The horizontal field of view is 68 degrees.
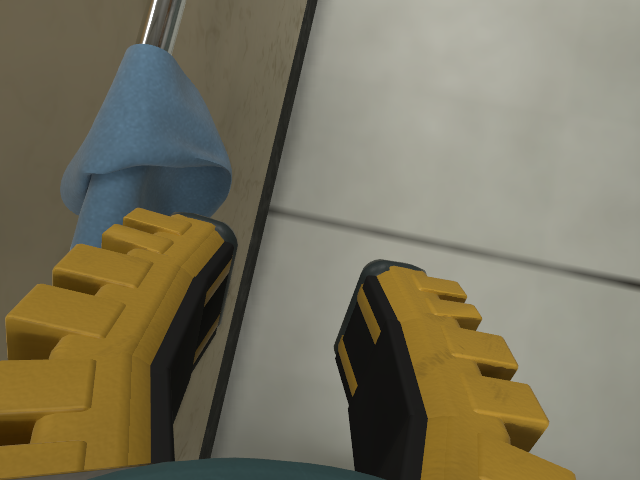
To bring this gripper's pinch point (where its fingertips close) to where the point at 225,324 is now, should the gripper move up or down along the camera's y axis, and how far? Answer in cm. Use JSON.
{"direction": "down", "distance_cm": 14.0}

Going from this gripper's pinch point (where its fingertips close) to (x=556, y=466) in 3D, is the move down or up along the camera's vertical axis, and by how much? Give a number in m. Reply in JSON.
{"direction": "down", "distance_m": 0.017}

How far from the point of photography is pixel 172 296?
87 millimetres

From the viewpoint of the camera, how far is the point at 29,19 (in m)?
0.299

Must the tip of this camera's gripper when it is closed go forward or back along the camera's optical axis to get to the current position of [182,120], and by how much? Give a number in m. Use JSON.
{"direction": "forward", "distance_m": 0.130}

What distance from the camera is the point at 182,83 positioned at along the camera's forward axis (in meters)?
0.252

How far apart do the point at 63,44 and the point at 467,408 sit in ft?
1.196

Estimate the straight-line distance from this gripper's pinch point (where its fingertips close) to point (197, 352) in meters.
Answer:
0.023

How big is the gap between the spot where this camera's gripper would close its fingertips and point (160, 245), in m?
0.036

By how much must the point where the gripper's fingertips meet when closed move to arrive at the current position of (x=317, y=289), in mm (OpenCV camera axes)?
(3, 88, 903)

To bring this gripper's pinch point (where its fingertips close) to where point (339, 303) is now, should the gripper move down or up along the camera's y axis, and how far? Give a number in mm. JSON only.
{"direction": "down", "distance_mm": 117}

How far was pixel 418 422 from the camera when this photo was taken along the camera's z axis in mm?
78

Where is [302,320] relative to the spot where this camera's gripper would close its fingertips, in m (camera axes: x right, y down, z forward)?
(-0.029, 0.153, 0.897)

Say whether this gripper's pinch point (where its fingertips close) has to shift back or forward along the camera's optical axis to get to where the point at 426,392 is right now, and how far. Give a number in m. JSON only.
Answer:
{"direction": "back", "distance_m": 0.033}

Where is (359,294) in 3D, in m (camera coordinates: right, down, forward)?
(0.010, 0.013, 0.118)

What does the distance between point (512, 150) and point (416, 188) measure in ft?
0.724

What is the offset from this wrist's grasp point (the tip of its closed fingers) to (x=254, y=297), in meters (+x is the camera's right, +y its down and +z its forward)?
(-0.134, 0.106, 0.912)

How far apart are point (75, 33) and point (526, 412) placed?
14.96 inches

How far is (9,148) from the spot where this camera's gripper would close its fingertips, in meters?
0.279

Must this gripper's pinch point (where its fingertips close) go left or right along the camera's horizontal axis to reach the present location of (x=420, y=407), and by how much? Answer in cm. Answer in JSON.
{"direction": "right", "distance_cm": 2.5}
